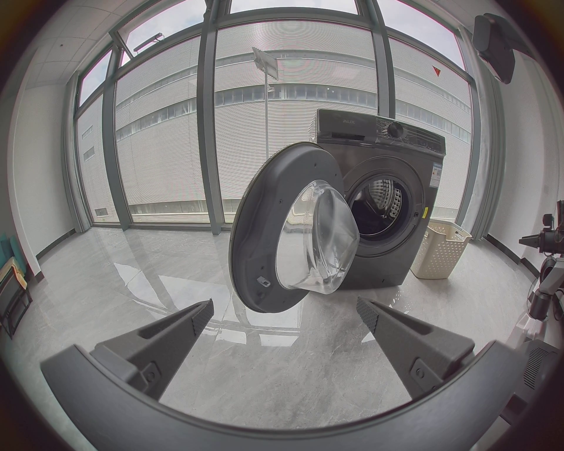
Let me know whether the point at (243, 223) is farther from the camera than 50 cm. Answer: No.
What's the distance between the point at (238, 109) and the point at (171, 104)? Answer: They're about 70.2 cm apart.
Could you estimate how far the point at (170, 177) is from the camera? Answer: I'd estimate 131.1 cm.
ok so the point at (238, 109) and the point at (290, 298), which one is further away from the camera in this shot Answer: The point at (238, 109) is further.
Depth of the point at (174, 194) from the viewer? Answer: Roughly 139.1 cm.
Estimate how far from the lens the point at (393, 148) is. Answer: I'd estimate 44.5 cm.
